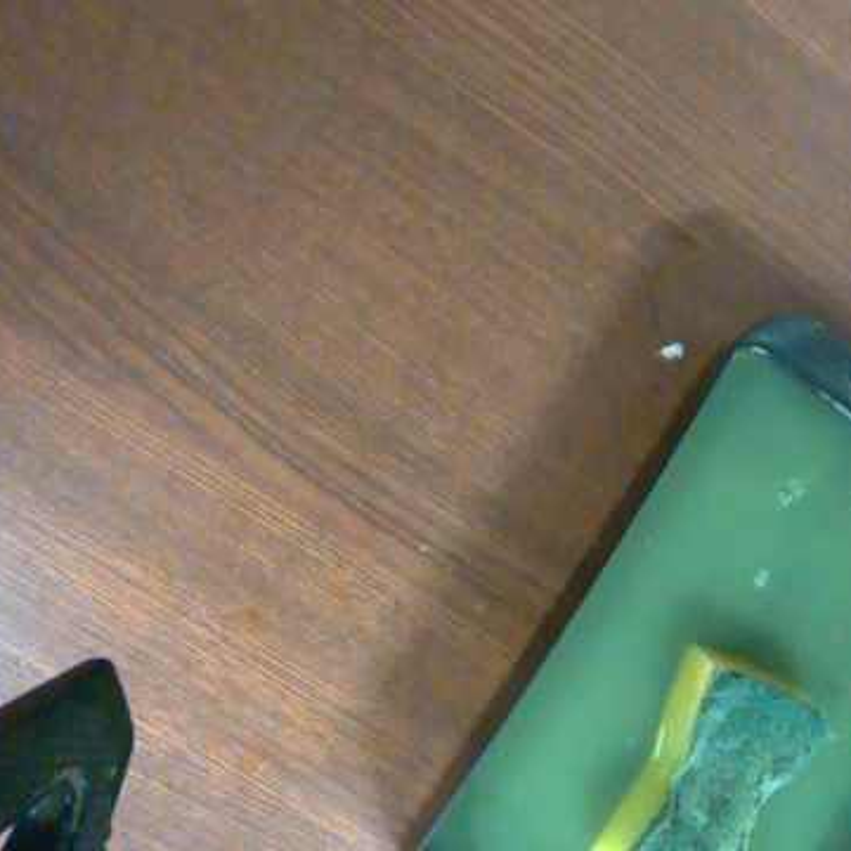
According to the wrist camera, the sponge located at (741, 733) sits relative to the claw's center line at 15.9 centimeters down.
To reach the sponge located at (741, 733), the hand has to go right.
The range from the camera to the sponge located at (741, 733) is 28.9 centimeters.
